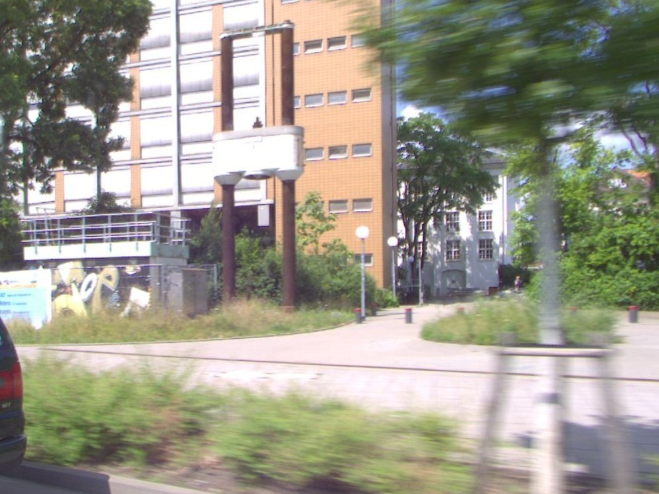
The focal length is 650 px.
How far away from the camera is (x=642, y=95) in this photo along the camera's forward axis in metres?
4.25

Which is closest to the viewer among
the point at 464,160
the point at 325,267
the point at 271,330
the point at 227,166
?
the point at 271,330

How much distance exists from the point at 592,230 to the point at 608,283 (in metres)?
2.67

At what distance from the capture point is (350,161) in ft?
151

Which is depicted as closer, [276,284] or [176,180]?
[276,284]

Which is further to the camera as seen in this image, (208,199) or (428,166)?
(428,166)

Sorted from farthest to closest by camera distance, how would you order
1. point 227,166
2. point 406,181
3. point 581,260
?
point 406,181
point 581,260
point 227,166

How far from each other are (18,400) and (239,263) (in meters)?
25.3

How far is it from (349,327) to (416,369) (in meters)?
9.26

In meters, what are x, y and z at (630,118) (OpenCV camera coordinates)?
(1.76, -0.72, 4.33)

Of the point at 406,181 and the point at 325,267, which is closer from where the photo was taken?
the point at 325,267

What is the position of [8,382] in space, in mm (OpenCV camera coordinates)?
(-2005, 818, 3788)

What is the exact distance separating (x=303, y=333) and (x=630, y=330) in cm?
844

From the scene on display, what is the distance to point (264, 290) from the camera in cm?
2846

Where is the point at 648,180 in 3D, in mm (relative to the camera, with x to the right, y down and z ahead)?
(15117, -2956, 35163)

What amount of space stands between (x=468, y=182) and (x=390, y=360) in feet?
199

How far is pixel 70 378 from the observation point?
621 centimetres

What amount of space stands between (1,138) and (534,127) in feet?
16.9

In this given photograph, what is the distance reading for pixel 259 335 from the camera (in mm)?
17594

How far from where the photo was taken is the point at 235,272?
25.1 metres

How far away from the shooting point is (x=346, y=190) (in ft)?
151

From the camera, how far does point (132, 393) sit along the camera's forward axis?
240 inches

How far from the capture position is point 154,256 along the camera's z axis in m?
19.1
